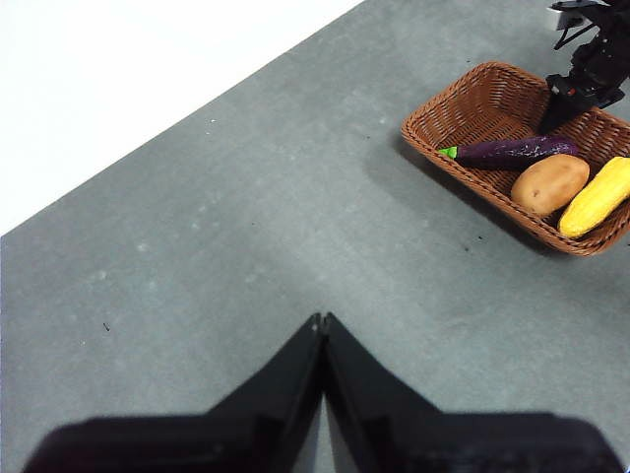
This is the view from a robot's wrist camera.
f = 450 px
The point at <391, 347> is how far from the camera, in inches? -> around 20.1 in
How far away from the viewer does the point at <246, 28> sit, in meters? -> around 0.788 m
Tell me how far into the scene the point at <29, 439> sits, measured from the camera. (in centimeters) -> around 52.7 cm
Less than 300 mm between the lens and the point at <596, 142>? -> no
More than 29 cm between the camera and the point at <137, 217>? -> yes
